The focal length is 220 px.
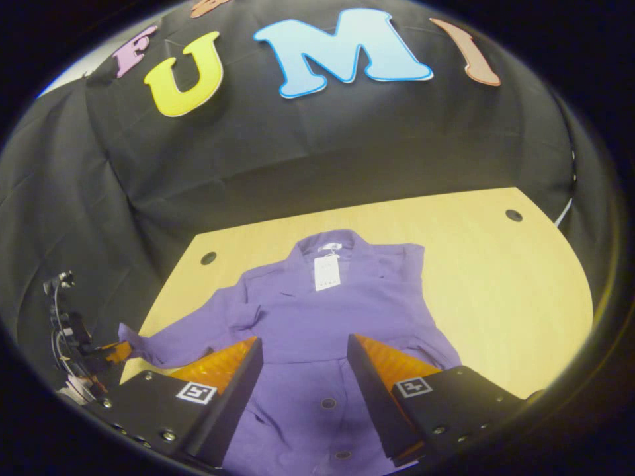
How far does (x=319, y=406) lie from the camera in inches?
6.94

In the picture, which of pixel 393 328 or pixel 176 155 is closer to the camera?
pixel 393 328

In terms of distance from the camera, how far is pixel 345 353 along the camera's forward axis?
0.24 m

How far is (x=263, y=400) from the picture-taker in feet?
0.61

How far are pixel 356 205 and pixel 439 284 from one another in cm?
34.4

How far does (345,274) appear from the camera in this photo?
0.38 metres

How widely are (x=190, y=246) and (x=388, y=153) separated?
66.9 cm

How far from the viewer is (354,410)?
0.537ft

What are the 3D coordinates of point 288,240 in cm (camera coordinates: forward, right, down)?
(52.1, -7.0, 0.7)

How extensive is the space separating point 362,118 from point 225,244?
0.52m

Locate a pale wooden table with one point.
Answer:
[510, 277]

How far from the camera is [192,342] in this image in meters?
0.30

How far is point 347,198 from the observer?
0.57 m

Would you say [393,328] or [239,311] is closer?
[393,328]

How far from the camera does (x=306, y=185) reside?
1.817 feet

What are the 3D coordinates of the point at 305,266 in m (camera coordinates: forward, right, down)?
(0.408, -0.021, 0.061)

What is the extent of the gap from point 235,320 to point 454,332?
13.50 inches

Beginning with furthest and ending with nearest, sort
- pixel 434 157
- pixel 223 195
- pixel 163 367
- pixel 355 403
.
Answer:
pixel 223 195
pixel 434 157
pixel 163 367
pixel 355 403
